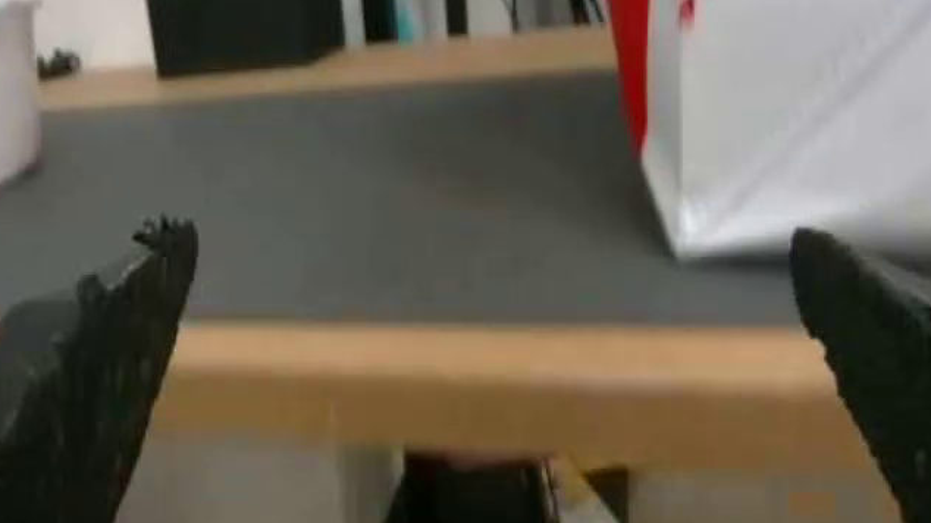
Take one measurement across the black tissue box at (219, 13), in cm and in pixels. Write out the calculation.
True size ≈ 22.1 cm
Opposite edges: (150, 20), (340, 3)
Apparent size = √((340 − 150)² + (20 − 3)²) = 191 px
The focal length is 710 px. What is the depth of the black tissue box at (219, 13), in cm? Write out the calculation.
Depth = focal length × true size ÷ apparent size = 710 × 22.1 ÷ 191 = 82.2 cm
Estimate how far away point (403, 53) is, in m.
0.801
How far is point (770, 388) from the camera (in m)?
0.198
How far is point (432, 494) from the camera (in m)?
1.336
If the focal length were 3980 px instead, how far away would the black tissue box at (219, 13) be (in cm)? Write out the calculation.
Depth = focal length × true size ÷ apparent size = 3980 × 22.1 ÷ 191 = 460.5 cm
